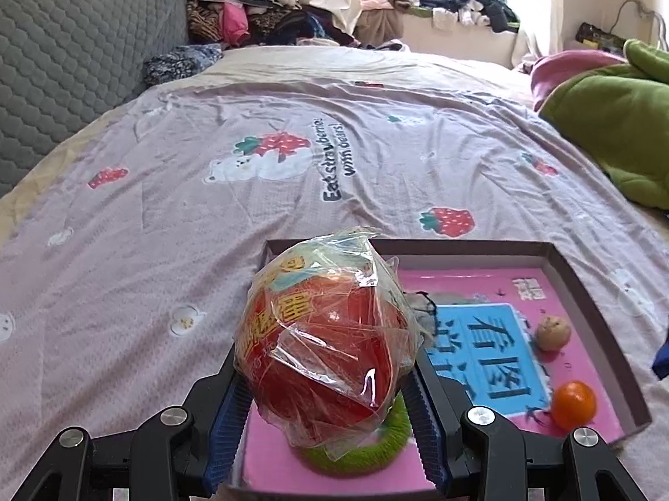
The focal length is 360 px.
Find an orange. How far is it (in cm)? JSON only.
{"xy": [573, 408], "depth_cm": 19.5}
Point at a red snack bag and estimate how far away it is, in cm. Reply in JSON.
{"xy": [329, 333], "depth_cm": 8.1}
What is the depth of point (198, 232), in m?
0.38
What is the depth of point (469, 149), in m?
0.57
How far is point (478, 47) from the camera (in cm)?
238.2
